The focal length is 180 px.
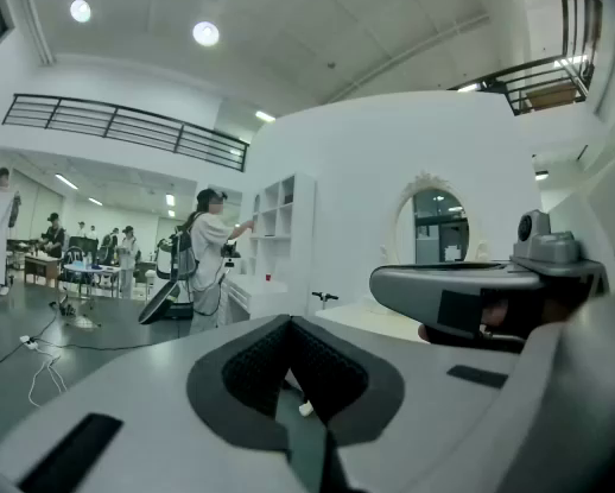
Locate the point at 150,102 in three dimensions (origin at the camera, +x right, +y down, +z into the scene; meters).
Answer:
(-3.212, -2.929, 2.162)

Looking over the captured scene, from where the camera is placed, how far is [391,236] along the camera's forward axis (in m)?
1.16

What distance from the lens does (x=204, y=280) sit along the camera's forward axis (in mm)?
1330

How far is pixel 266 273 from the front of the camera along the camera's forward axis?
2.13 m

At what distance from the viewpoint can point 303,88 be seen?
3568 millimetres

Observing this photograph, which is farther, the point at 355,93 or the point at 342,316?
the point at 355,93

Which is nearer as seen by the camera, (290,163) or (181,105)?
(290,163)

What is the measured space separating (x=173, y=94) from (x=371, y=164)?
4454mm

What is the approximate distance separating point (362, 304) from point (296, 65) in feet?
16.22

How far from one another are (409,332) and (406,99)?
5.195 ft

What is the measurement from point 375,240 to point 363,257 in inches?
6.12

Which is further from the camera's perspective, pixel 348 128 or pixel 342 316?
pixel 348 128

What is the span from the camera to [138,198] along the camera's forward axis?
3100mm

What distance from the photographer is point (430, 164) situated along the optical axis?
97.0 cm

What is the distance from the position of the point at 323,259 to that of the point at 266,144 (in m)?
2.47

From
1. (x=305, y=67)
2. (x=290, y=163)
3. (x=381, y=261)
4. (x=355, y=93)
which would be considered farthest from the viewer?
(x=355, y=93)

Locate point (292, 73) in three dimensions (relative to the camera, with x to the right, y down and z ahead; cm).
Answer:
(-24.8, -411.0, 313.0)

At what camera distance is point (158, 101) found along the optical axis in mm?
2267

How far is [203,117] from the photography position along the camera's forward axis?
9.670 feet

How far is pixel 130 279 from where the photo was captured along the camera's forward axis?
2.49 metres

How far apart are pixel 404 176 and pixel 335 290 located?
3.363 ft

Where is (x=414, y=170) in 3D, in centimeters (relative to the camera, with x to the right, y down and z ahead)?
(72.7, -48.6, 105.2)

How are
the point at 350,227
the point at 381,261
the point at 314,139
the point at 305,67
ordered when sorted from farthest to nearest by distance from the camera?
the point at 305,67 > the point at 314,139 > the point at 350,227 > the point at 381,261
